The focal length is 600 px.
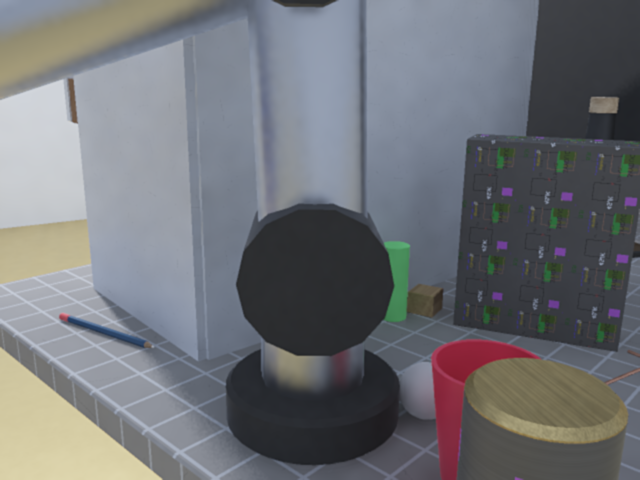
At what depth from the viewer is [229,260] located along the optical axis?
1.798 ft

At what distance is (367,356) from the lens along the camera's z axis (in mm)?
488

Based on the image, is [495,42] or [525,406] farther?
[495,42]

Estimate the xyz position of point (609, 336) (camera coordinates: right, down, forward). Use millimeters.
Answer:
(277, 92, 579)

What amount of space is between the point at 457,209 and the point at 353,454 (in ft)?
1.395

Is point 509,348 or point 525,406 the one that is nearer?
point 525,406

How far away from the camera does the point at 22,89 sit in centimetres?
41.3

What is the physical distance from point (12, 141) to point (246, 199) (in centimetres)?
368.6

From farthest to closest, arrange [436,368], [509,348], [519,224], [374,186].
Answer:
[374,186]
[519,224]
[509,348]
[436,368]

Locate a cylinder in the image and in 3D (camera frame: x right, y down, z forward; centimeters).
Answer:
[400, 280], at (8.4, 4.2, 63.3)

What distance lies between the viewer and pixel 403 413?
472 mm

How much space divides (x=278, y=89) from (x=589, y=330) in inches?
15.78

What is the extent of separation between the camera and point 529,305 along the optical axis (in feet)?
1.975

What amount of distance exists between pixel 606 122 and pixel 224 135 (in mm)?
459

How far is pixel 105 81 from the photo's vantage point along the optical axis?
606mm

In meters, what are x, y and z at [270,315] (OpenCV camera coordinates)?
(-0.032, 0.048, 0.386)

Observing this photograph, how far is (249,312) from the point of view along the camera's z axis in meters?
0.385

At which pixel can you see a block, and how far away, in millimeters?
(425, 300), 656 millimeters

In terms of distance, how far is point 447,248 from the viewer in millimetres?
765
